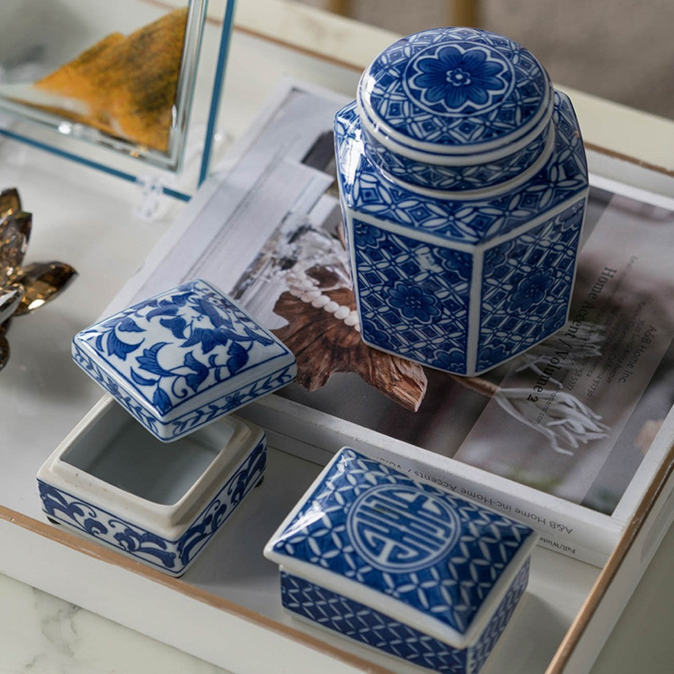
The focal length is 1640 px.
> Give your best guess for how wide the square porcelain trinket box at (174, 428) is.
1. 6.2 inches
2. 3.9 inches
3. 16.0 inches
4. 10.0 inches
2
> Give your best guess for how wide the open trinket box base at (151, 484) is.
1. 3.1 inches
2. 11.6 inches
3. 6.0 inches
1
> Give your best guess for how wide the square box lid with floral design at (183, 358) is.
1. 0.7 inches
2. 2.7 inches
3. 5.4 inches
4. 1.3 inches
2
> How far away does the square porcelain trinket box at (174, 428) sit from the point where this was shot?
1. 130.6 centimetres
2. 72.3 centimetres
2
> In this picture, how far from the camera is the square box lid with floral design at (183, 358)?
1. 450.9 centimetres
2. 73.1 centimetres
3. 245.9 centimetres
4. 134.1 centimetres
2
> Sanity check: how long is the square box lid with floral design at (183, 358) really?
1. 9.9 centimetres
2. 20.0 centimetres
1
